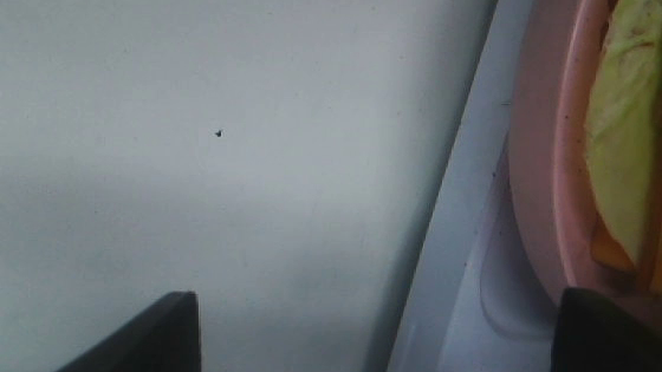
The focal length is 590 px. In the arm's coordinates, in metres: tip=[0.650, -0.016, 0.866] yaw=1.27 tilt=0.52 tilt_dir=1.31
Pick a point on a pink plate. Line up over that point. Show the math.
Pink plate: at (556, 211)
Spot straight below the gripper: (214, 171)
Offset right in the image ~ 0.091 m
Offset up in the image ~ -0.005 m
Image right, in the arm's axes = (cos(yaw), sin(yaw)) = (cos(1.27), sin(1.27)) = (0.296, 0.955)
Image up, in the arm's axes = (-sin(yaw), cos(yaw)) = (-0.955, 0.296)
Move = offset right * image right + offset up * image up = 0.091 * (0.296, 0.955) + (-0.005) * (-0.955, 0.296) = (0.032, 0.085) m
New position = tip + move = (0.650, -0.016) + (0.032, 0.085) = (0.682, 0.069) m
Length of the move = sqrt(0.032**2 + 0.085**2) = 0.091 m
Already lined up (within 0.02 m)? 0.091 >= 0.02, so no
